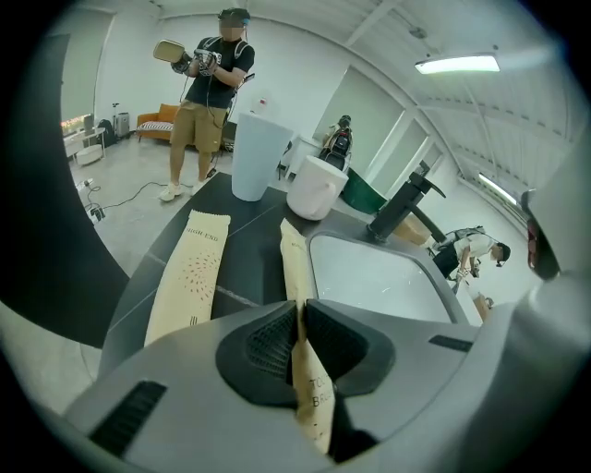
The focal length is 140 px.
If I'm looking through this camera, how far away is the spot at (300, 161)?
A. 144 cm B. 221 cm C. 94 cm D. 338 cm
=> B
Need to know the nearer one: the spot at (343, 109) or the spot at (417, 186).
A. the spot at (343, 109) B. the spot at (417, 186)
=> B
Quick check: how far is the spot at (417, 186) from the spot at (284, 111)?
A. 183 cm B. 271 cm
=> B
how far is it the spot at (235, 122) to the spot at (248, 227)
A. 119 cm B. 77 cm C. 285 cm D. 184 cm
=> C
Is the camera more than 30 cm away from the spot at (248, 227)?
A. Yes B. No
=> B
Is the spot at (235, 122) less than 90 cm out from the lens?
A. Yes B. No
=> B
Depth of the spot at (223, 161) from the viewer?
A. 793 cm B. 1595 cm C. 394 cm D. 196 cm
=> D
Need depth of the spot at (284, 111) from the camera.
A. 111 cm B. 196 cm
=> B
